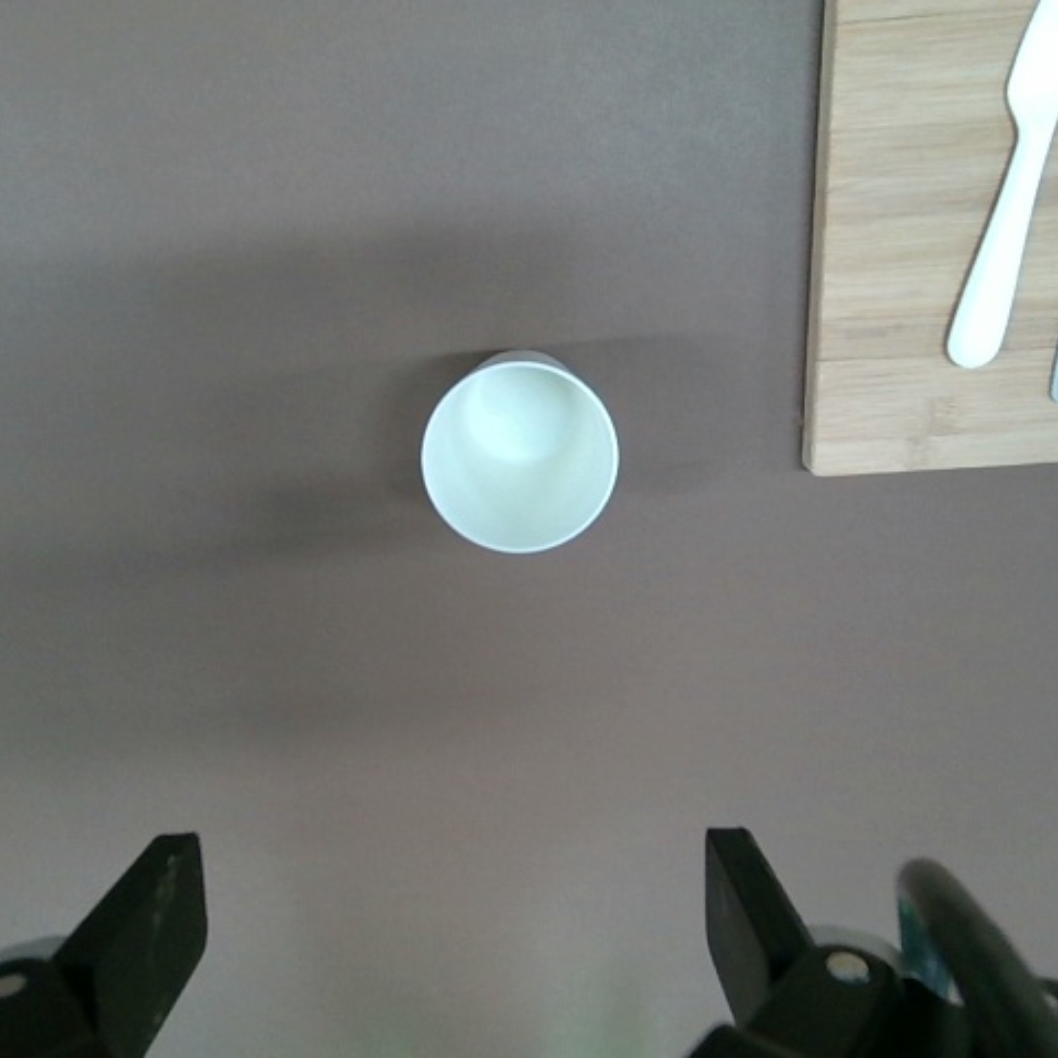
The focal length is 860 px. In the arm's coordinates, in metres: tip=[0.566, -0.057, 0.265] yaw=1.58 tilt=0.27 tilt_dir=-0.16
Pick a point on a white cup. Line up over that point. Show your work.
White cup: at (521, 439)
Where the gripper would land: (504, 465)
Error right in the image ≈ 0.007 m
Error up in the image ≈ 0.007 m
Image right, in the arm's axes = (cos(yaw), sin(yaw)) = (cos(1.58), sin(1.58)) = (-0.009, 1.000)
Image up, in the arm's axes = (-sin(yaw), cos(yaw)) = (-1.000, -0.009)
Move = error right × image right + error up × image up = 0.007 × (-0.009, 1.000) + 0.007 × (-1.000, -0.009) = (-0.007, 0.007) m
Target = tip + move = (0.566, -0.057) + (-0.007, 0.007) = (0.559, -0.050) m
Length of the move = √((-0.007)² + 0.007²) = 0.010 m
Lined up before the move (within 0.02 m)? 0.010 < 0.02, so yes
